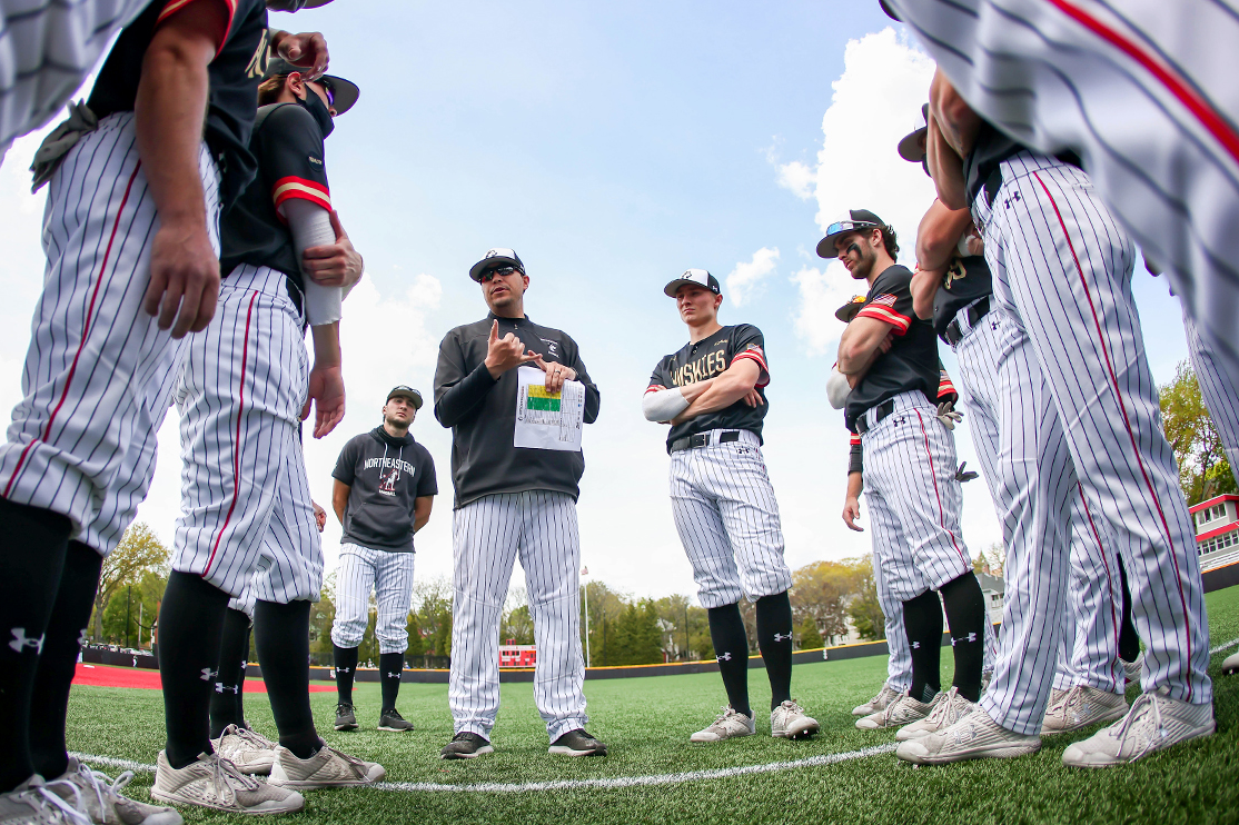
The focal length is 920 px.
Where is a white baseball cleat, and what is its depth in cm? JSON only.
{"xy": [1142, 733], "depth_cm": 146.9}
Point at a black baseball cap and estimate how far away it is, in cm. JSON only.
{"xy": [328, 80], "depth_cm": 207.3}
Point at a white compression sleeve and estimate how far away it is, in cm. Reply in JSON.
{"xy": [306, 237], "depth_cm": 170.7}
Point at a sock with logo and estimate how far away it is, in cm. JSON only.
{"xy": [9, 633], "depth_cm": 104.7}
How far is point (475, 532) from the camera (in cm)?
268.0
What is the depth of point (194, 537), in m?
1.526
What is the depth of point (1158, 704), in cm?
148.7
